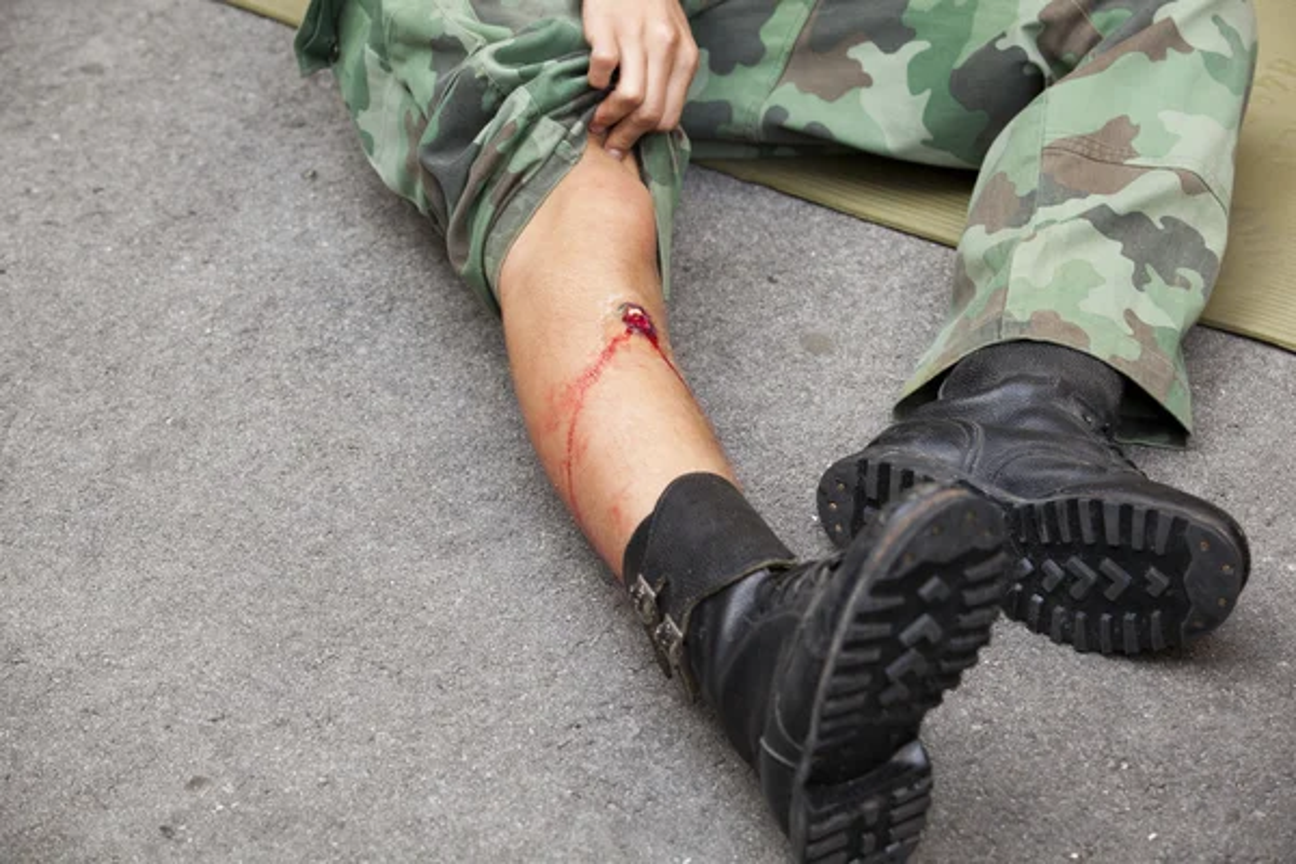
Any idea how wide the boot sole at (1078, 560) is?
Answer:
~9 centimetres
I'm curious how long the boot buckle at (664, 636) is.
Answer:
~8 centimetres
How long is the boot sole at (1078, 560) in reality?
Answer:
~27 centimetres
